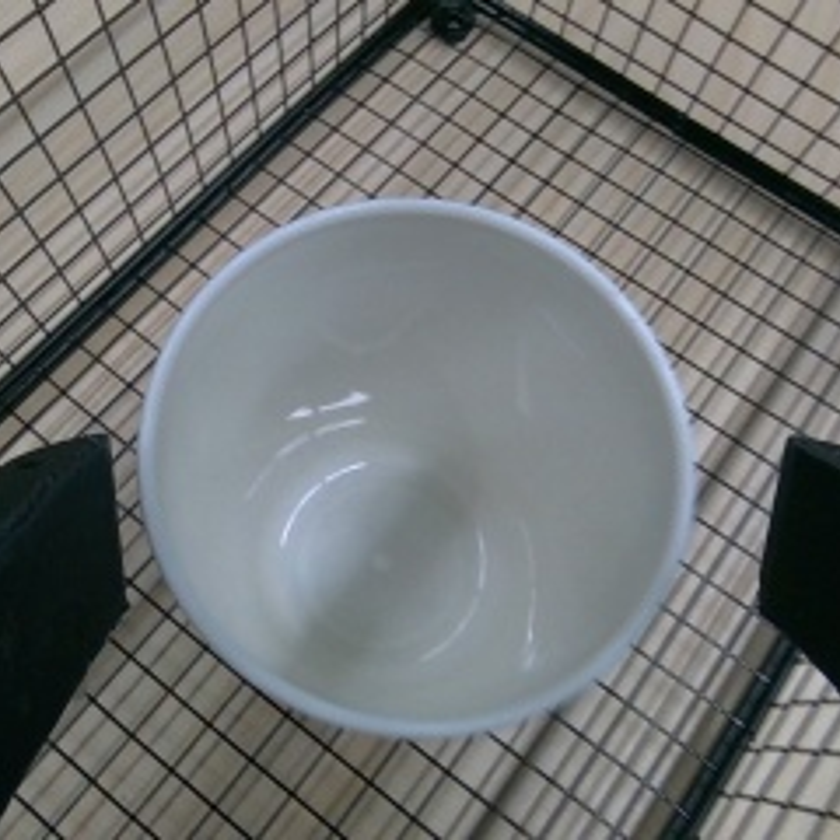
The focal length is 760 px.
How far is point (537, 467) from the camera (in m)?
0.150
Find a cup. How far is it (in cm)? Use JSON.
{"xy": [414, 460], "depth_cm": 20.2}
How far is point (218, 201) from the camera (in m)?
0.235
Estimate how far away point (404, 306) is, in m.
0.135
